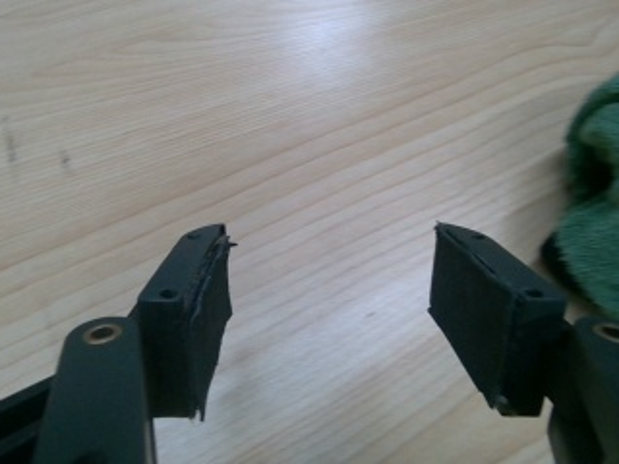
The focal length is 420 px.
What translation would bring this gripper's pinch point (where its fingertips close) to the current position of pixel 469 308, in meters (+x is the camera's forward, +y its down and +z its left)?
(-0.026, 0.008, -0.029)

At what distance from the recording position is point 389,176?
0.190 meters

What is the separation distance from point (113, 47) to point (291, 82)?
9.9 centimetres

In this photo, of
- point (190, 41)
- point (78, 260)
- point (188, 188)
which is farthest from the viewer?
point (190, 41)

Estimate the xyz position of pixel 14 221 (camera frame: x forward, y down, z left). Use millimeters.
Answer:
(164, -4, 120)

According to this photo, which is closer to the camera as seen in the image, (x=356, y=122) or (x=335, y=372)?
(x=335, y=372)

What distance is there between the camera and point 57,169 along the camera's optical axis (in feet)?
0.585

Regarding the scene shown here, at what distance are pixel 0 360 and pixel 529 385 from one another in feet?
0.519

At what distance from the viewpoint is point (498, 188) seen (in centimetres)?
19.1

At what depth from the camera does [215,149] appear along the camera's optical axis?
7.49 inches

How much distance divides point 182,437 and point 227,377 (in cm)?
2.3

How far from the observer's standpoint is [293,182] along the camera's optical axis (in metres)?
0.184

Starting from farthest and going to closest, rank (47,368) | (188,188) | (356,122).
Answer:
(356,122) > (188,188) > (47,368)

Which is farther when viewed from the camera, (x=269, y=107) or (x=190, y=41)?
(x=190, y=41)

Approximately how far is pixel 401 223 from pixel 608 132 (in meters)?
0.077

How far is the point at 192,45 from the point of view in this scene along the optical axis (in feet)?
0.737

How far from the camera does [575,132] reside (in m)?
0.178

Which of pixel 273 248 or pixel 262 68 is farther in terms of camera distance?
pixel 262 68

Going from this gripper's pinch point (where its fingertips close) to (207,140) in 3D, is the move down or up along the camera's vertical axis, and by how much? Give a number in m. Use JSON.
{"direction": "up", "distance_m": 0.050}

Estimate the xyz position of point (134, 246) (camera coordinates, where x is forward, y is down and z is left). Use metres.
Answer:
(0.163, 0.006, 0.069)

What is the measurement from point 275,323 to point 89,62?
0.559ft

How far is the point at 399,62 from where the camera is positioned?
229 millimetres

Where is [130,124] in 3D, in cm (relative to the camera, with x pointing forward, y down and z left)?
(19.4, -5.1, 8.5)

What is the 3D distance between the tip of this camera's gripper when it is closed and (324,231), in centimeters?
6.0

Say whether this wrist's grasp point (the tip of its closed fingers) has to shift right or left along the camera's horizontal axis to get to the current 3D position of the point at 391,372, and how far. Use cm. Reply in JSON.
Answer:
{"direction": "right", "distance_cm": 2.5}

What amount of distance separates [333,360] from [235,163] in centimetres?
9.5

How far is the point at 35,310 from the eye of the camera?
14.7 cm
